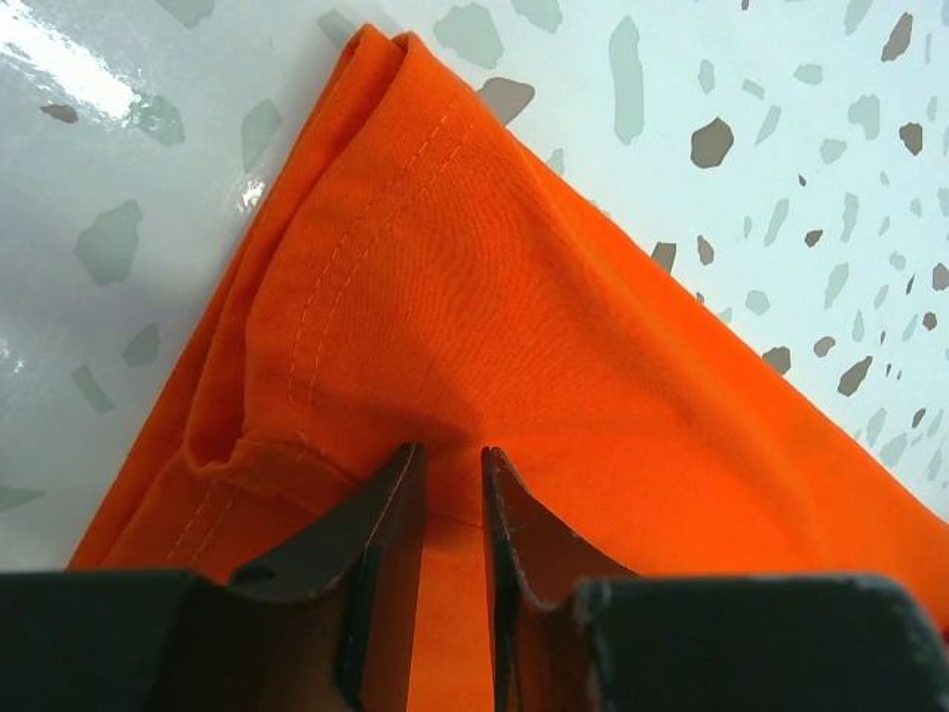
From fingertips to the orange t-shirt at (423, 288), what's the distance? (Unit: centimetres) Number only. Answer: 4.3
